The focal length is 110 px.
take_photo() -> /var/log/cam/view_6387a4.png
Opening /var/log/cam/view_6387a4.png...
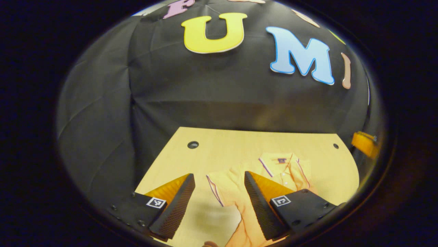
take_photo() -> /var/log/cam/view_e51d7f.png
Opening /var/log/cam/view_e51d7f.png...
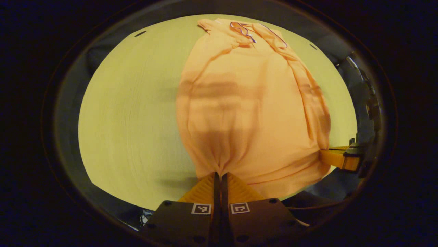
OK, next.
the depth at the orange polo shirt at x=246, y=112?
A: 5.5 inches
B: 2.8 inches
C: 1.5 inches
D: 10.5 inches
A
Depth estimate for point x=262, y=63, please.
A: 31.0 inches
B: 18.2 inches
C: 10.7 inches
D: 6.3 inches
D
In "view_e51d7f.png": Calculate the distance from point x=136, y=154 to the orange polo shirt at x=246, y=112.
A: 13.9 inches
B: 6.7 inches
B
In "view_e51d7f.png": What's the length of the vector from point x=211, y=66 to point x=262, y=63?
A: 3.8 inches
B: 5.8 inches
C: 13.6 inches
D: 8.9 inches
A
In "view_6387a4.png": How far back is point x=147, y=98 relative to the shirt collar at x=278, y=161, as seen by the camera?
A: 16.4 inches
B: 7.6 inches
B
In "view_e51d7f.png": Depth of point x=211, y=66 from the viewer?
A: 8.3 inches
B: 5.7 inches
B
